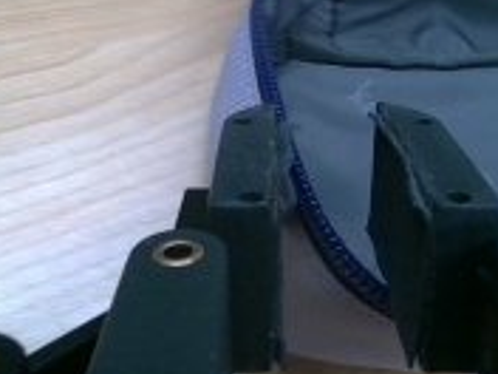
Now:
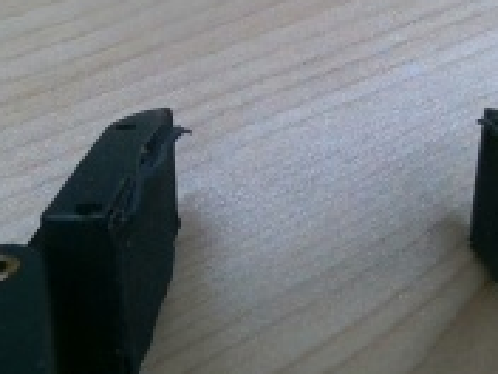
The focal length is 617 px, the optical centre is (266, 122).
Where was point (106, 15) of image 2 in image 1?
[88, 157]
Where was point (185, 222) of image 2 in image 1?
hidden
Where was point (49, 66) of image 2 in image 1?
[39, 201]
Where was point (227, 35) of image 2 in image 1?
[189, 179]
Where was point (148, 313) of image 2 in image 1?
on the gripper
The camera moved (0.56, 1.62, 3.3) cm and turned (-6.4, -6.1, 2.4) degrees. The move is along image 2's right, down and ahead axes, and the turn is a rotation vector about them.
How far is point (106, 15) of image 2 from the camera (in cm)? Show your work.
Same point in image 1: (88, 157)
Lens distortion: small
With the camera's turn undone = (88, 157) rotated by (6.4, 6.1, -2.4) degrees = (158, 94)
Shift in y = 94 - 15 = 79 px
Pixels from centre = 94 - 122 = -28 px
Depth = (focal length * move down - pixels from centre * move ahead) / shift = (617 * 1.62 - (-28) * 3.3) / 79 = (999.54 - (-92.4)) / 79 = 1091.94 / 79 = 13.8 cm
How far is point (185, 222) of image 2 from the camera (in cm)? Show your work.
Same point in image 1: hidden, so can't triangulate
Estimated depth: about 11.1 cm
